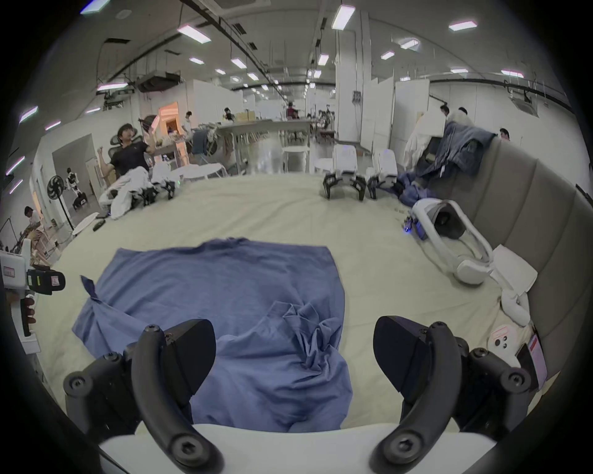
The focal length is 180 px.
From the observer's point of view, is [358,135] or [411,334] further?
[358,135]

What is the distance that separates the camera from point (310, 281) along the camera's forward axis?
30.0 centimetres

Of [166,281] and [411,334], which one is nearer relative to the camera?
[411,334]

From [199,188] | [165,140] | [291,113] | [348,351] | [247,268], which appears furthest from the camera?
[291,113]

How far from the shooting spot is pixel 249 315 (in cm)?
25.5

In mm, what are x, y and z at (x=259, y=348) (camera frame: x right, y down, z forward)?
(-51, 150, 203)

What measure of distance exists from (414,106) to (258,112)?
5.644 metres

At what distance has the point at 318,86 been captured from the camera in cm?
486.2

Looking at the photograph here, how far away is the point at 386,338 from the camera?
80 mm

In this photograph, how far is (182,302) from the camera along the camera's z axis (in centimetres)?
26.8

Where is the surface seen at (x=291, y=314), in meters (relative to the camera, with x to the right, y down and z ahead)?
(-0.008, 0.114, 0.242)

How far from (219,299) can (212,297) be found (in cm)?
1.8

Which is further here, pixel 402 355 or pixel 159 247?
pixel 159 247

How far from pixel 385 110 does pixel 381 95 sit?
1.477ft

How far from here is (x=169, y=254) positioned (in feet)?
1.195

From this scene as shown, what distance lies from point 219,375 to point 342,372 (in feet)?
0.545

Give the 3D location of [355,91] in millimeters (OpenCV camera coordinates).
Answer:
(1799, -4450, 3946)

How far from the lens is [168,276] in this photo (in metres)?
0.314

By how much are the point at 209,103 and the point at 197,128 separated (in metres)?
5.119

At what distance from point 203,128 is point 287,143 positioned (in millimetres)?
3803

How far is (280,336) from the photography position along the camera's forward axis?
22.1 centimetres

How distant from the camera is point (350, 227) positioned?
460 millimetres

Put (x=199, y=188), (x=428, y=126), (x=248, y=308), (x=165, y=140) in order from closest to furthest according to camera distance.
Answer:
1. (x=248, y=308)
2. (x=428, y=126)
3. (x=199, y=188)
4. (x=165, y=140)
